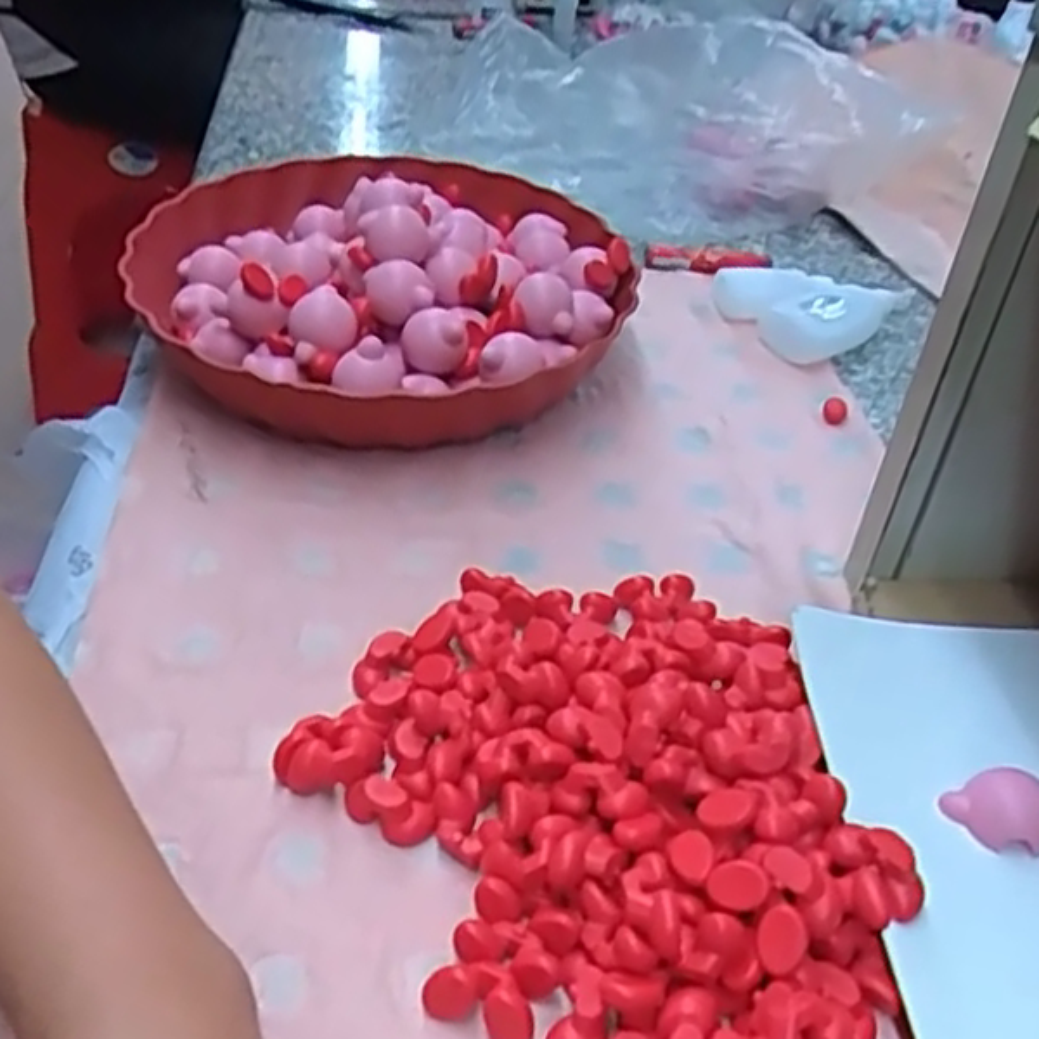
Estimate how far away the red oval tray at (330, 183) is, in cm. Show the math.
Endpoints: (125, 298), (638, 298)
Real span: about 25.7 cm
Apparent span = 638 - 125 = 513 px
Focal length: about 1090 px
Depth = focal length * real span / apparent span = 1090 * 25.7 / 513 = 54.6 cm
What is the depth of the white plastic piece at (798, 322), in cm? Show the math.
Endpoints: (711, 286), (883, 322)
Real span: about 9.7 cm
Apparent span = sqrt((883 - 711)^2 + (322 - 286)^2) = 176 px
Depth = focal length * real span / apparent span = 1090 * 9.7 / 176 = 60.1 cm
